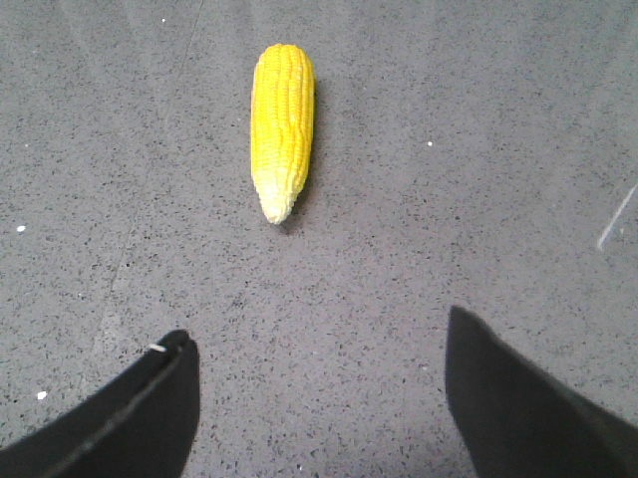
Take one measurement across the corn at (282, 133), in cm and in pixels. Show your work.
Actual span ≈ 4.6 cm
Edges: (251, 133), (312, 134)
Span in pixels = √((312 − 251)² + (134 − 133)²) = 61 px
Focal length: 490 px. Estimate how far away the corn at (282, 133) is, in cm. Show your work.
Depth = focal length × actual span / span in pixels = 490 × 4.6 / 61 = 37.0 cm
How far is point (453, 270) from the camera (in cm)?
33.0
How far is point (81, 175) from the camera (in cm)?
38.9
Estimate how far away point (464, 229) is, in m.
0.352
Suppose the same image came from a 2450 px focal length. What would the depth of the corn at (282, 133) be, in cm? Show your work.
Depth = focal length × actual span / span in pixels = 2450 × 4.6 / 61 = 184.8 cm
